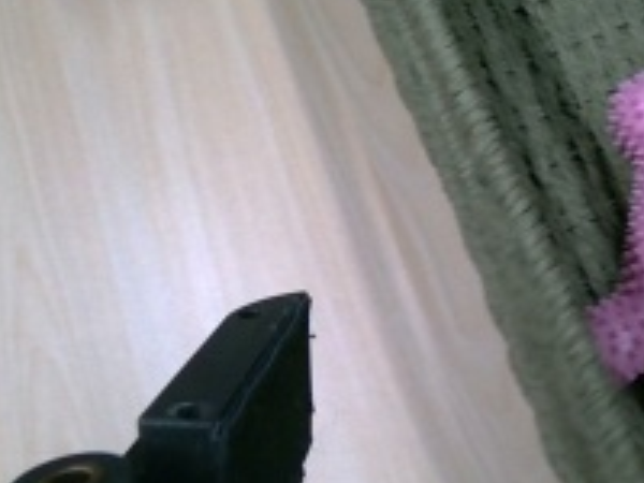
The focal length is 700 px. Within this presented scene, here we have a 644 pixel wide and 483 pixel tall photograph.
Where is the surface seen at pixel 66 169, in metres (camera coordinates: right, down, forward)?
(-0.108, -0.031, 0.329)

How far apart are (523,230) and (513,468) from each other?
0.419 ft

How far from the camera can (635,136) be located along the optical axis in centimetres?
23.1

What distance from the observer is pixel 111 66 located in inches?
13.45

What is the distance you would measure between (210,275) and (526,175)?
0.132 meters

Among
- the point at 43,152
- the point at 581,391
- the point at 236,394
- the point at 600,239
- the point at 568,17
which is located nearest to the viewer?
the point at 236,394

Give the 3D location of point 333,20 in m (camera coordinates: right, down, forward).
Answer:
(0.007, -0.096, 0.317)

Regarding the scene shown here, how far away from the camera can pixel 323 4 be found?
1.054ft

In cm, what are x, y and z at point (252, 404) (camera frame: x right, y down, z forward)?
(-0.7, 1.8, 7.7)

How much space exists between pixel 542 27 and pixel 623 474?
21.1 cm

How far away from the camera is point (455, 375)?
25.0cm

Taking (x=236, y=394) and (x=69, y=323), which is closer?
(x=236, y=394)

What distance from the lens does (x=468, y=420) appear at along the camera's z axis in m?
0.244

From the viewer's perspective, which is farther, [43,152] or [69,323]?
[43,152]

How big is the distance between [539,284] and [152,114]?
232 millimetres

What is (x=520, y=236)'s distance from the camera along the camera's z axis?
13.9cm

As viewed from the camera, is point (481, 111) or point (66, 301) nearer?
point (481, 111)

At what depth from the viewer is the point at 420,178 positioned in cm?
28.1

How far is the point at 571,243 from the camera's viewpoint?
0.250 meters

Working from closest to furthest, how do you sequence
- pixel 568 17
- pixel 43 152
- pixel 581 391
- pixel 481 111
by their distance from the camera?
1. pixel 581 391
2. pixel 481 111
3. pixel 568 17
4. pixel 43 152

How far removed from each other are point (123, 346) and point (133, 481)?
23.1 cm

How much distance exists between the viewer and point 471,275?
0.856ft
